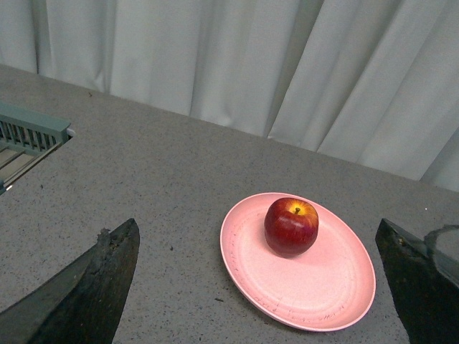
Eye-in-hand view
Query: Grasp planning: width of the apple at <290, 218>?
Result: about 0.071 m
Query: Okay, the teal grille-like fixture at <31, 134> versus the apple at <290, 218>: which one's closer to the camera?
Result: the apple
